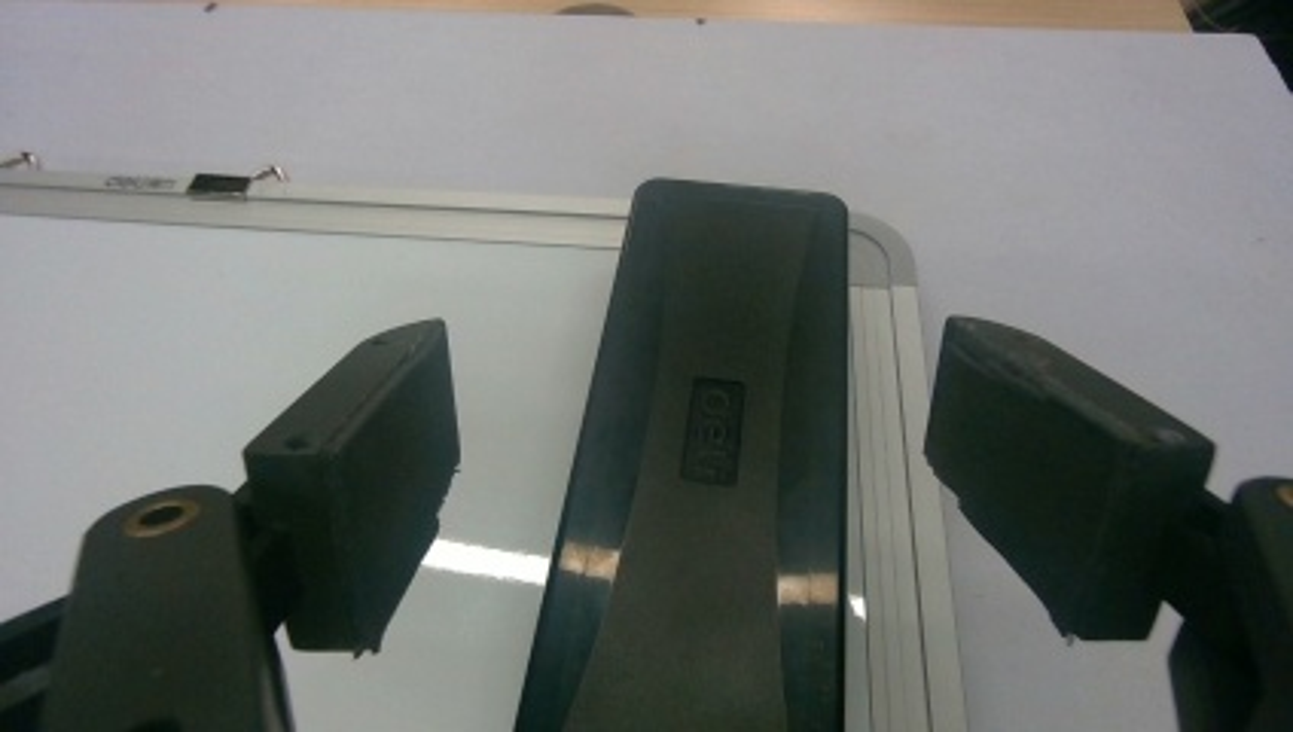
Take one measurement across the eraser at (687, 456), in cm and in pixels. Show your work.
Real size ≈ 4.9 cm
Edge pixels: (578, 455), (847, 459)
Apparent size = √((847 − 578)² + (459 − 455)²) = 269 px
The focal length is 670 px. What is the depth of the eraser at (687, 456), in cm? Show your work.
Depth = focal length × real size / apparent size = 670 × 4.9 / 269 = 12.2 cm
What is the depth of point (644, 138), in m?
0.22
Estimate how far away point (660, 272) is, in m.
0.14
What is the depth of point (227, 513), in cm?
6.5
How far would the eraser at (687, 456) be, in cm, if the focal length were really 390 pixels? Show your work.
Depth = focal length × real size / apparent size = 390 × 4.9 / 269 = 7.1 cm
